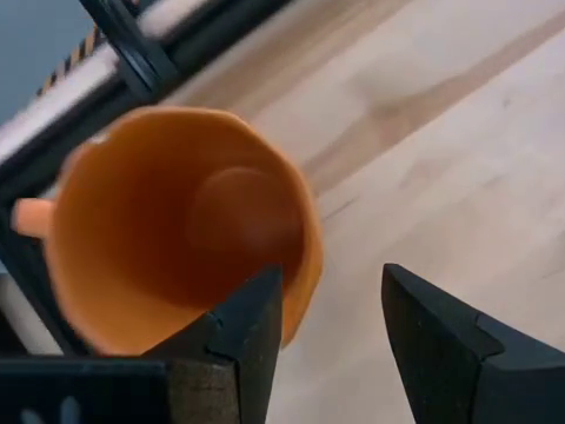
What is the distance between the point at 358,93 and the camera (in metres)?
0.20

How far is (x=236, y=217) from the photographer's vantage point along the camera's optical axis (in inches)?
8.36

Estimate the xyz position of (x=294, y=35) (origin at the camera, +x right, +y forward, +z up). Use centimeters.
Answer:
(0.7, 20.5, 9.5)

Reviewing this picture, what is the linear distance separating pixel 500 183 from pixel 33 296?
0.859ft

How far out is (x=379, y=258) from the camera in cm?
20.5

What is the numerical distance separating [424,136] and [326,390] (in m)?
0.15

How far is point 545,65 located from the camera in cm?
18.8

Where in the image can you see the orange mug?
[159,224]

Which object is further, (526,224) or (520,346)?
(526,224)

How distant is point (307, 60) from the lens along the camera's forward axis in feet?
0.67

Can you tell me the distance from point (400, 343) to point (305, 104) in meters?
0.15

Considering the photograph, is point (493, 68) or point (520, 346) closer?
point (520, 346)

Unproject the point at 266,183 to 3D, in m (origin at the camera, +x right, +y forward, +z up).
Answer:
(-0.008, 0.209, 0.016)

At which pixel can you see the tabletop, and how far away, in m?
(512,177), 0.193 m

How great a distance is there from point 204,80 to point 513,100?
165 millimetres

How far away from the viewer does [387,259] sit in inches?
8.04

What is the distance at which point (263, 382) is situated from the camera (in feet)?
0.25

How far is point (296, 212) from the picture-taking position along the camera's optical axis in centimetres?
20.5
